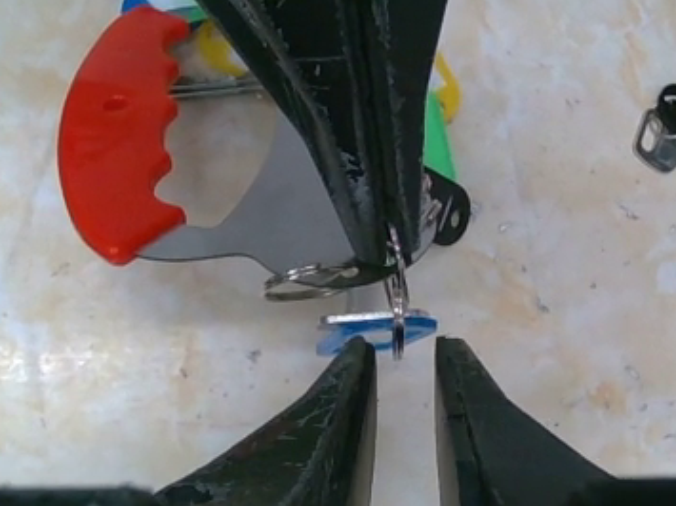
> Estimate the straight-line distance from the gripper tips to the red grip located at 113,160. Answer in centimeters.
It's 9.5cm.
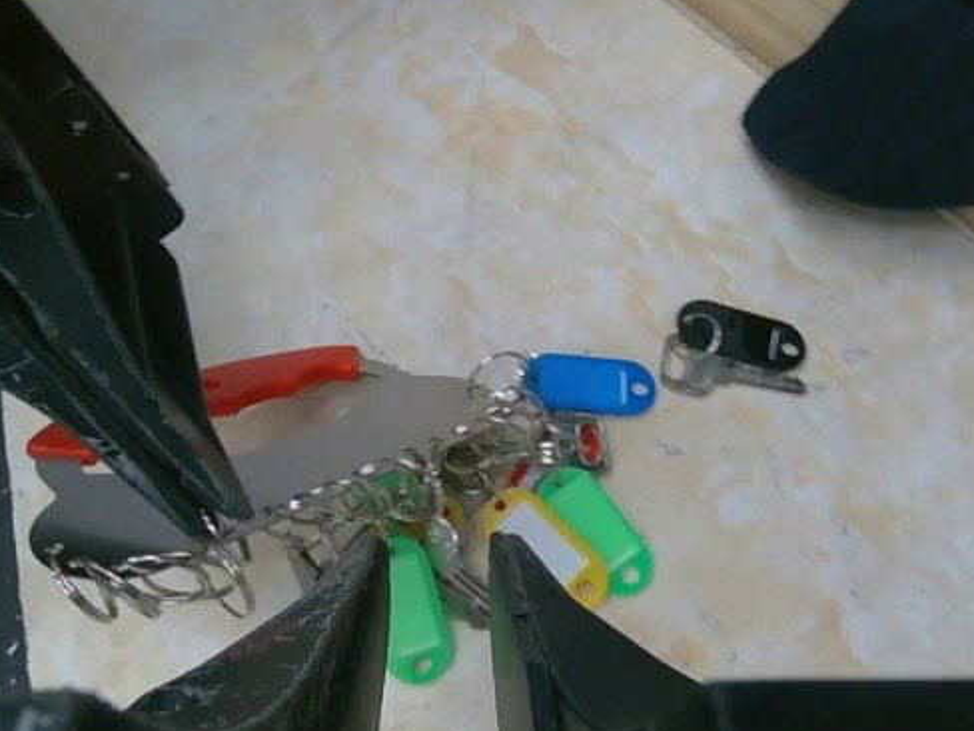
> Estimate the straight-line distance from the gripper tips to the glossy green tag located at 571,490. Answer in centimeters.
It's 12.5cm.
